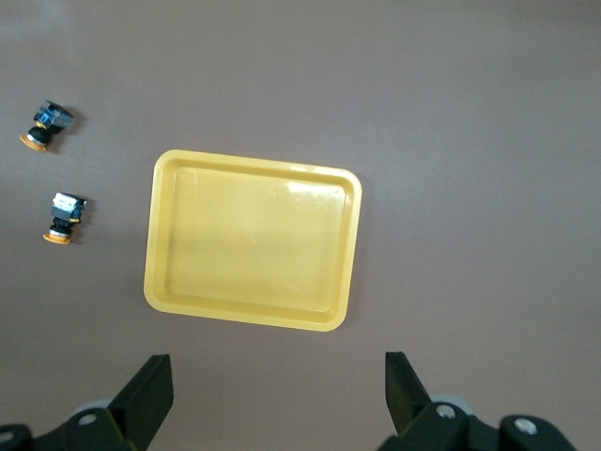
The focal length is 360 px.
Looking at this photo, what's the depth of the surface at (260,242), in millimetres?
609 millimetres.

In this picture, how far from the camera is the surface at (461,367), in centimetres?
62 centimetres.

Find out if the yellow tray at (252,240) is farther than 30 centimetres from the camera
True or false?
True.

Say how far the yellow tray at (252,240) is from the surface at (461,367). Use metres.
0.42 metres.

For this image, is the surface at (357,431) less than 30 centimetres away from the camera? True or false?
False.

